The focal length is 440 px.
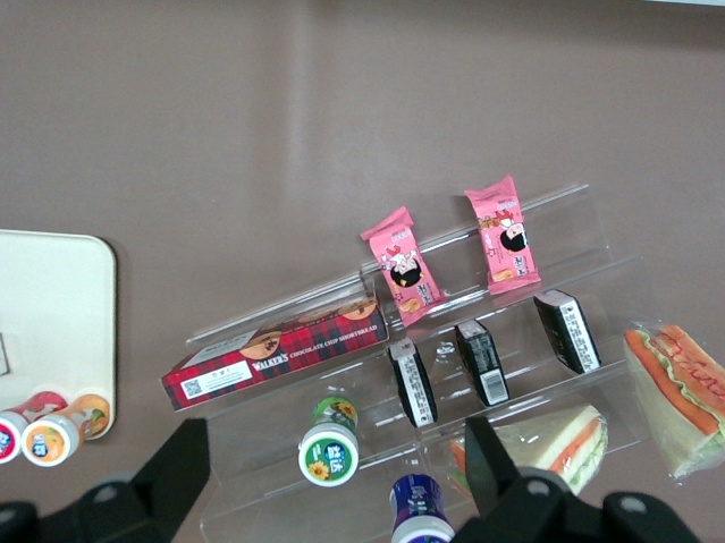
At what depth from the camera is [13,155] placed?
54.2 centimetres

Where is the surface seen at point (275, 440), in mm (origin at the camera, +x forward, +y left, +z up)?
(554, 111, -214)

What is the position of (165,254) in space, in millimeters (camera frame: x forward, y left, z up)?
(553, 249, 22)

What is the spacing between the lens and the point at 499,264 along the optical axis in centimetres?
48.3

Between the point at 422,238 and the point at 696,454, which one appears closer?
the point at 696,454

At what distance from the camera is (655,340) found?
1.265ft

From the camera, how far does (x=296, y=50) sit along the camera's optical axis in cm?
52.3

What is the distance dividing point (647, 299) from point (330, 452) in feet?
1.440

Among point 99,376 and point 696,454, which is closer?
point 696,454

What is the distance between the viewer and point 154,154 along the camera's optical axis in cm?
53.9

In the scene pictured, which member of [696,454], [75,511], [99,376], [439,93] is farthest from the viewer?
[99,376]

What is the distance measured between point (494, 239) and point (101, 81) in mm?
505

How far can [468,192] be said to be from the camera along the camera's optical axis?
0.488 metres

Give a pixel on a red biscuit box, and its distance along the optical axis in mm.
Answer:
(279, 356), 451 mm

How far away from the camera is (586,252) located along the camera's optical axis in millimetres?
542

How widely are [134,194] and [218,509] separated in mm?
409

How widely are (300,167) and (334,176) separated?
0.043 metres

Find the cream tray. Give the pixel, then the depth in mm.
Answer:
(52, 305), 559 mm

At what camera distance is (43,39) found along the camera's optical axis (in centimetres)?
52.7
